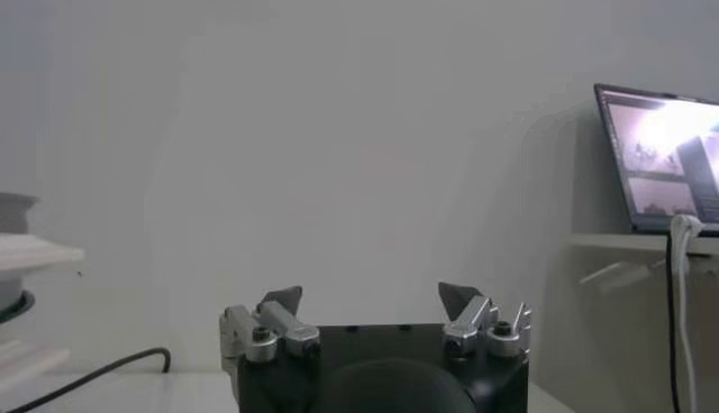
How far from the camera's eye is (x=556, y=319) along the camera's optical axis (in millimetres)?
662

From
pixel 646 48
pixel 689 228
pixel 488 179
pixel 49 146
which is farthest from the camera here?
pixel 646 48

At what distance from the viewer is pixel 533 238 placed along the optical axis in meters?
0.656

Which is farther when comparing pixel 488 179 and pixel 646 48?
pixel 646 48

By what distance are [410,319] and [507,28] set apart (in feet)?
1.751

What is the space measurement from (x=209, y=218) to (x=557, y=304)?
610mm

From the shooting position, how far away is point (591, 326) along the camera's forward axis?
2.224 feet

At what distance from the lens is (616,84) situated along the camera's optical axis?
0.703 metres

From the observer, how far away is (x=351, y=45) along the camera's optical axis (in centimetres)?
59.0

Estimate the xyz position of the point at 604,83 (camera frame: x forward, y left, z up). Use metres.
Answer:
(0.697, -0.462, 0.246)

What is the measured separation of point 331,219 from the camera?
579 millimetres

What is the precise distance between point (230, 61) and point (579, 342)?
2.503 feet

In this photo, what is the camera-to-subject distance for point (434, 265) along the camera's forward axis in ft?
2.014

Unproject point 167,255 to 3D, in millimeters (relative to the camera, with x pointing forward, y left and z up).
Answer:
(527, 278, -60)

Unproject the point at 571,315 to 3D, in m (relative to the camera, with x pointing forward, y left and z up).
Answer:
(0.669, -0.381, -0.187)

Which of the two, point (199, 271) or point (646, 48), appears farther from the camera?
point (646, 48)

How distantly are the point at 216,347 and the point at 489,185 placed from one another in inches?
19.93

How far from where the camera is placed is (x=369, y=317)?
23.09 inches

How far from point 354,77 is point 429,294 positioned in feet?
1.220

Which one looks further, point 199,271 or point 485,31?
point 485,31

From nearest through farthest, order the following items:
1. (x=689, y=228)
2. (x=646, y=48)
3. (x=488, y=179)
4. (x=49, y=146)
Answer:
(x=689, y=228) → (x=49, y=146) → (x=488, y=179) → (x=646, y=48)

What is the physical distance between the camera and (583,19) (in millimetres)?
687

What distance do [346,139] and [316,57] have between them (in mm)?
136
